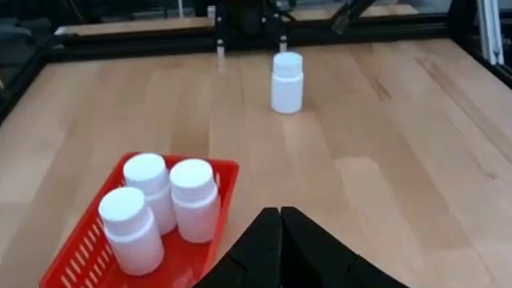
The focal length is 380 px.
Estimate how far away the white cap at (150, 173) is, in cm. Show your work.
True size ~ 3.6 cm
Opposite edges: (124, 173), (166, 173)
Size in pixels = 166 - 124 = 42 px
Distance from the camera = focal length * true size / size in pixels = 380 * 3.6 / 42 = 32.6 cm
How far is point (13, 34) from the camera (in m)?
2.93
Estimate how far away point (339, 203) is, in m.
0.38
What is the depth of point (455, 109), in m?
0.51
